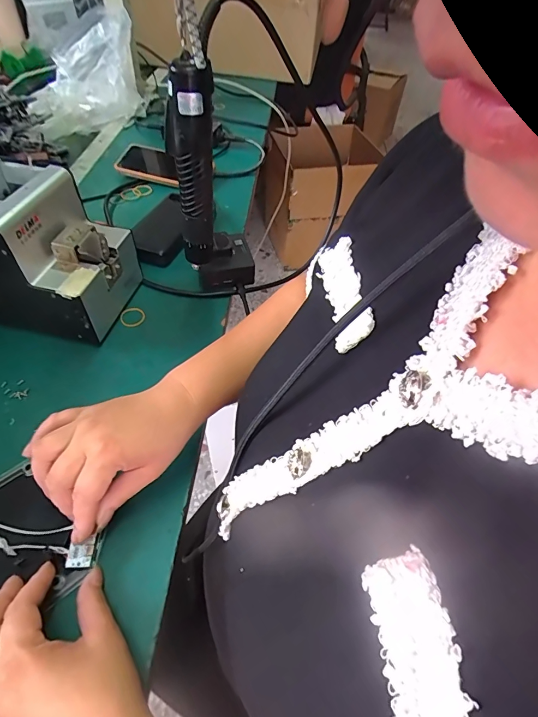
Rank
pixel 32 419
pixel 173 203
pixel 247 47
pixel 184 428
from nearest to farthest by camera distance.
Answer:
1. pixel 184 428
2. pixel 32 419
3. pixel 173 203
4. pixel 247 47

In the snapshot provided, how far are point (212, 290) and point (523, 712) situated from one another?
0.483 meters

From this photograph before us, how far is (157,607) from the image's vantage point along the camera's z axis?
307mm

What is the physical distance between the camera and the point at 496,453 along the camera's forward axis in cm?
13.2

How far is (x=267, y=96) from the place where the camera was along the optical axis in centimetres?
114.8

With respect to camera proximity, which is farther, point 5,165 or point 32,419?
point 5,165

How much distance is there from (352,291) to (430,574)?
0.500ft

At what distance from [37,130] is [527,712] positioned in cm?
95.9

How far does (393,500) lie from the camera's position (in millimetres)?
162

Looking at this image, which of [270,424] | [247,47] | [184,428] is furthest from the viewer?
[247,47]

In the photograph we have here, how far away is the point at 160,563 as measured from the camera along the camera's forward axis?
32.6 centimetres

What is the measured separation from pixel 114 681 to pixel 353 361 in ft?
0.775

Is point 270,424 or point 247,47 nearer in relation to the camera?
point 270,424

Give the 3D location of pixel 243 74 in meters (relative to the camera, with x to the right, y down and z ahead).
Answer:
(-0.070, -0.781, 1.083)

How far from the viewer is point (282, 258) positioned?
1.683m

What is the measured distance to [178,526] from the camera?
34.5 cm

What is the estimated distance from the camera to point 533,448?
4.88 inches

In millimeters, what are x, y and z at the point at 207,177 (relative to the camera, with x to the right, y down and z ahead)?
(-64, -189, 410)

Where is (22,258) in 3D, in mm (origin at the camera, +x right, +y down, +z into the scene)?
(-251, -102, 402)

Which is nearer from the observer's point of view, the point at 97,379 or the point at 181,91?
the point at 181,91

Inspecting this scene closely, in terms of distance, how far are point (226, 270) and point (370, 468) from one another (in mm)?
401

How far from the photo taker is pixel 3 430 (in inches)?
15.35

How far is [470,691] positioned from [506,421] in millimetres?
81
